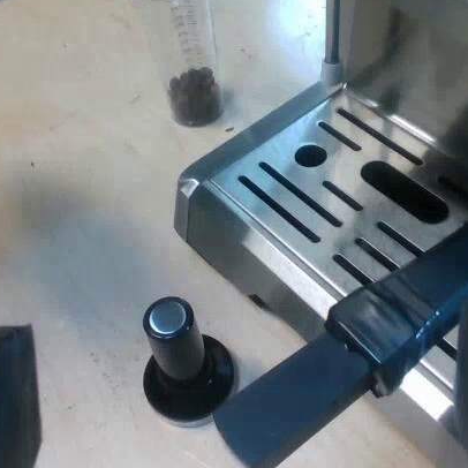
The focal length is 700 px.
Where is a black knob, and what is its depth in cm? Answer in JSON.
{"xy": [190, 370], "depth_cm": 36.0}
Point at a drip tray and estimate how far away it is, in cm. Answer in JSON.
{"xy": [321, 199], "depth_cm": 39.0}
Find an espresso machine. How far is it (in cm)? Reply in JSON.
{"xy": [451, 102], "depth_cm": 38.0}
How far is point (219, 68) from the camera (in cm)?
56.6
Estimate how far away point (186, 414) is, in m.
0.368
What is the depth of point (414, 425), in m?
0.328
